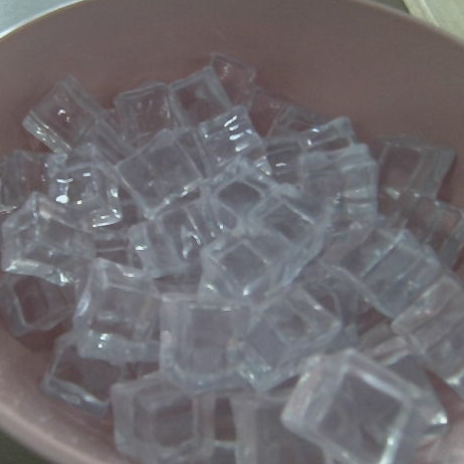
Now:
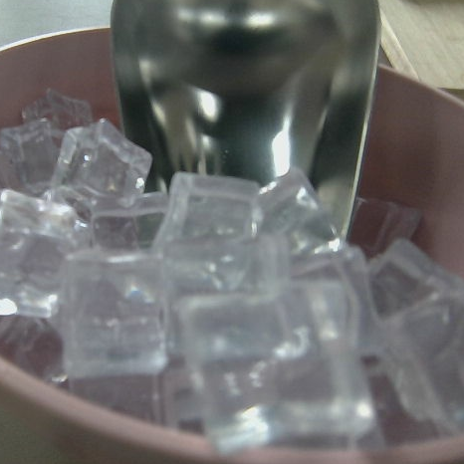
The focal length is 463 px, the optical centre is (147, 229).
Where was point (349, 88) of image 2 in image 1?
moved
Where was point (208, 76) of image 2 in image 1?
moved
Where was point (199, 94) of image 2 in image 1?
moved
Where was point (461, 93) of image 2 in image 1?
out of view
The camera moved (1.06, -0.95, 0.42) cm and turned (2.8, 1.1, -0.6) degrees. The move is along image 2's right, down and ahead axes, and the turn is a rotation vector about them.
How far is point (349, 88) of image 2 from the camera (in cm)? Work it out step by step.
In image 1: it moved, so can't triangulate
Depth by eye ≈ 16.6 cm
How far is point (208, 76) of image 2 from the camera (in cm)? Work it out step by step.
In image 1: it moved, so can't triangulate
Depth by eye ≈ 16.6 cm
